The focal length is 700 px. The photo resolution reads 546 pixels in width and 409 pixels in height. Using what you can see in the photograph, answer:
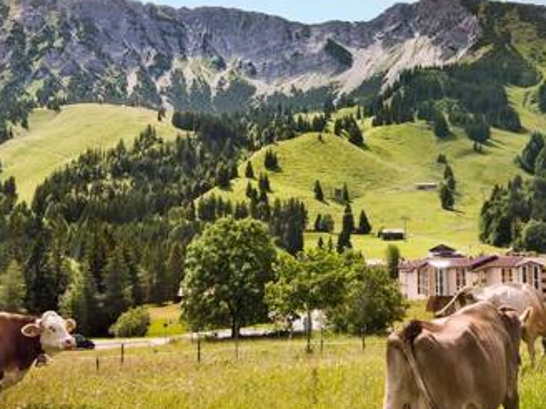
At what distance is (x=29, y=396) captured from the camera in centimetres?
1757

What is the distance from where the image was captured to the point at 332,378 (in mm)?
17842

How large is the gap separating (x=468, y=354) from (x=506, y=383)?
1382mm

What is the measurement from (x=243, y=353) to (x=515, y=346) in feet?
159

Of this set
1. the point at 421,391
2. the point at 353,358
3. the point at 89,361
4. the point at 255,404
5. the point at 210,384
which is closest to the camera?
the point at 421,391

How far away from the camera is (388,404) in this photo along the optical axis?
31.7 feet

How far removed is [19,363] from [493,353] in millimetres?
10896

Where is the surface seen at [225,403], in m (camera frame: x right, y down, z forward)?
(-0.96, 4.16, 15.20)

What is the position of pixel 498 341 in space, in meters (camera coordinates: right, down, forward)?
(3.65, 2.22, 11.22)

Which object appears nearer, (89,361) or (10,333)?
(10,333)

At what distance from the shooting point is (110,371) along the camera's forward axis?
28661mm

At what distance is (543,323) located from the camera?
19129 millimetres

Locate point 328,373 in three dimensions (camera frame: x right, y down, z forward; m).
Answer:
(1.49, 4.42, 18.68)

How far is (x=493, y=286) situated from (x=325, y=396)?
8572mm

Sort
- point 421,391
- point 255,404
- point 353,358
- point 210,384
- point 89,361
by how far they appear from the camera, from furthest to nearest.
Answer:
point 89,361
point 353,358
point 210,384
point 255,404
point 421,391

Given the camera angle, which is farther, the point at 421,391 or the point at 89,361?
the point at 89,361

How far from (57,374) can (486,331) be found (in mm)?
17508

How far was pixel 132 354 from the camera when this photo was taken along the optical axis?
7423cm

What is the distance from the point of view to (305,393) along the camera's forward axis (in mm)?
16308

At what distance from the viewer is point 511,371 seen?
11.5 meters

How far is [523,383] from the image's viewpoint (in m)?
15.4

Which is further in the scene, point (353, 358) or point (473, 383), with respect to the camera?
point (353, 358)

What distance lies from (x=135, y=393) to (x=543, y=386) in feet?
31.2
